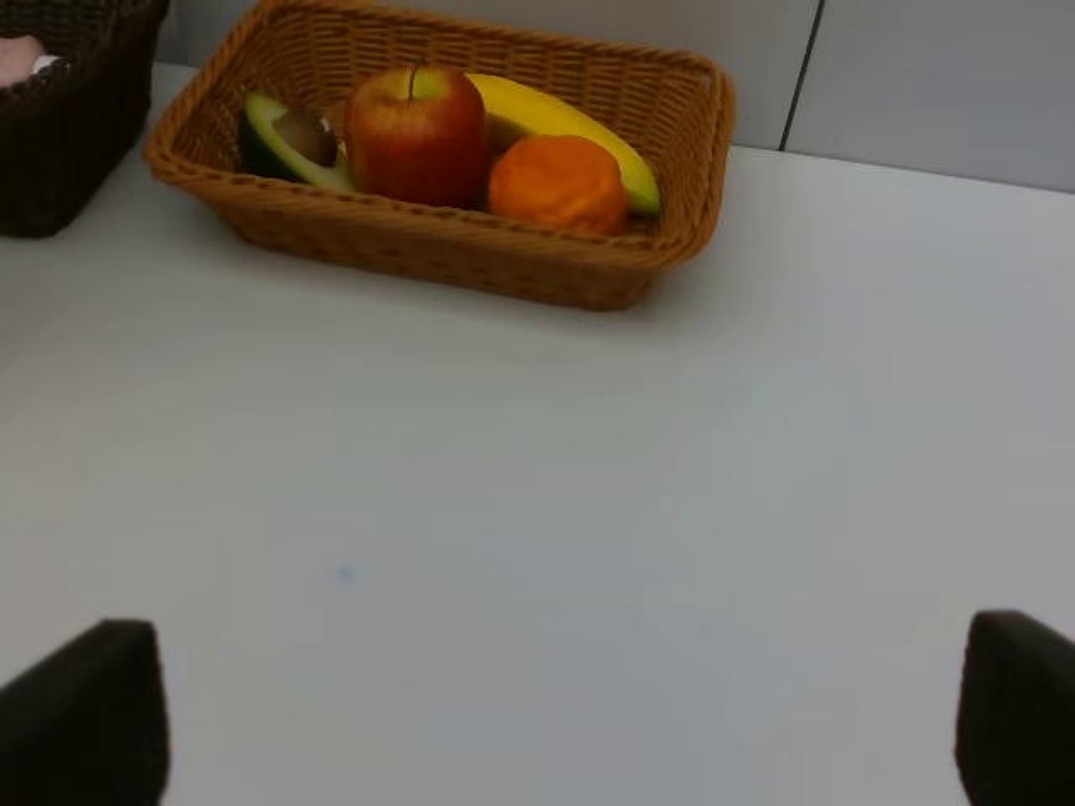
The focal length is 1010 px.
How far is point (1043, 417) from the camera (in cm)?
52.5
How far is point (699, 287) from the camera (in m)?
0.581
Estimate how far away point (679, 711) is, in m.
0.403
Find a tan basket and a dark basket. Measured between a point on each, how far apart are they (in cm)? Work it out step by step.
Tan basket: at (439, 271), depth ≈ 55.1 cm
Dark basket: at (68, 135), depth ≈ 53.8 cm
Gap across the image ≈ 20.5 cm
Depth gap = 55.1 - 53.8 = 1.3 cm
Straight-line distance = √(gap across the image² + depth gap²) = √(20.5² + 1.3²) = 20.5 cm
